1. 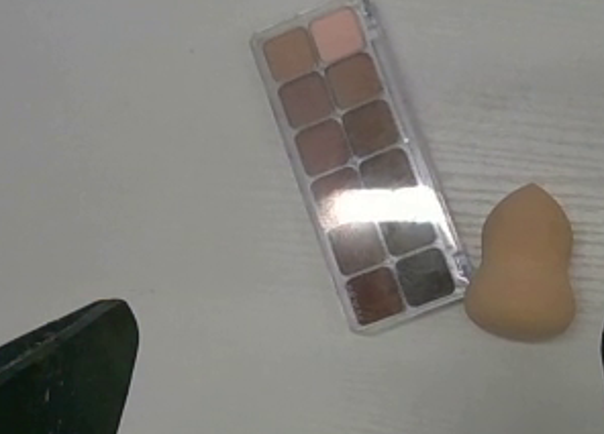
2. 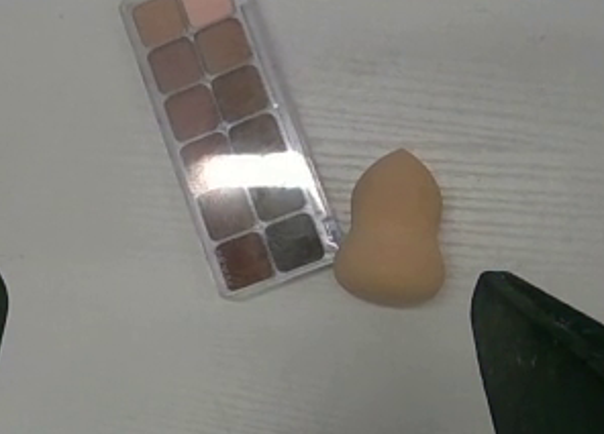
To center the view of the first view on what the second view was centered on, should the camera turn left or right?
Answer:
Right
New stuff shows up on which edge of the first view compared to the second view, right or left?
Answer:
Left
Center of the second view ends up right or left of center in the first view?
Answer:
Right
